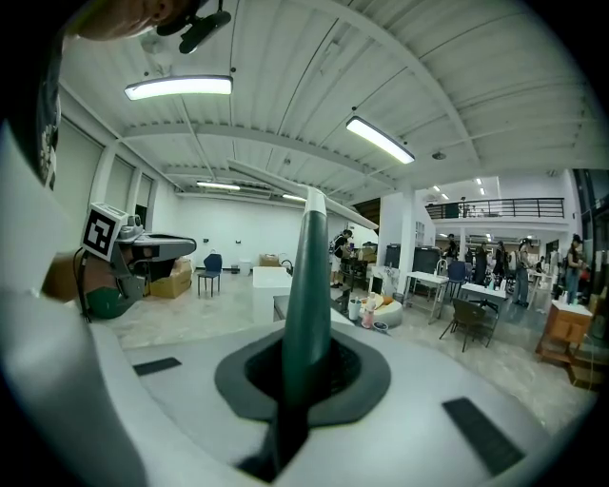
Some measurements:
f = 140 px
[INFO] foreground pick, the surface at 425,160 vs the surface at 256,223: surface at 425,160
[INFO] camera distance the surface at 224,235 minus the surface at 426,273 (meters): 2.19
[INFO] camera depth of the surface at 186,194 (meters): 3.87
[INFO] farther from viewpoint the surface at 215,206 vs the surface at 401,225: surface at 215,206
